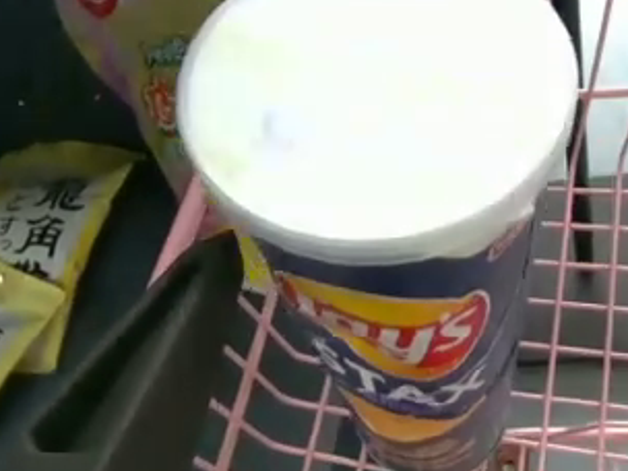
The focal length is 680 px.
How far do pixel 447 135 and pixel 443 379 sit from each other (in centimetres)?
7.1

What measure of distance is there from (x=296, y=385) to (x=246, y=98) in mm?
339

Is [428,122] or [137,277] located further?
[137,277]

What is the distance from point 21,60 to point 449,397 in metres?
0.460

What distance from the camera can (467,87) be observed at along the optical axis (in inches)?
4.34

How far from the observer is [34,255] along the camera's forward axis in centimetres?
54.0

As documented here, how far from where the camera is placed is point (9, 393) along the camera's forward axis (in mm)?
503

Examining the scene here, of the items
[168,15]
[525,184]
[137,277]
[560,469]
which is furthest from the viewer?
[560,469]

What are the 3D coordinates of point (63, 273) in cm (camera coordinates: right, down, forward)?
(-17.4, 2.9, 52.4)

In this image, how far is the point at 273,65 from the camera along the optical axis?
12.0 centimetres

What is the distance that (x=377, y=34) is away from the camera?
4.71 inches

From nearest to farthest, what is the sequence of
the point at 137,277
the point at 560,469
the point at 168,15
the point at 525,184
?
the point at 525,184, the point at 168,15, the point at 137,277, the point at 560,469

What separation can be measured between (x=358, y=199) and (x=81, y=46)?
0.363 m

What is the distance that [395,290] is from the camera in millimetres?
114

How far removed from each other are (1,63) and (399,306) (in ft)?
1.625

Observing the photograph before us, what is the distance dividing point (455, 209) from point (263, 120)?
0.117 ft

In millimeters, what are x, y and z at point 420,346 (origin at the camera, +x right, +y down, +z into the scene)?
(22, 23, 136)

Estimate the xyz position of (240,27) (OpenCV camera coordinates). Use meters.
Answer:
(-0.012, -0.036, 0.127)

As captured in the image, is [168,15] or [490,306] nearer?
[490,306]

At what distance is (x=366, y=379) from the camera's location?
6.44 inches

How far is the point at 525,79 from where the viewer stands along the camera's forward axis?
0.109m

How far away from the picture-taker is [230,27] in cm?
12.7

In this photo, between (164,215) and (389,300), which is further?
(164,215)
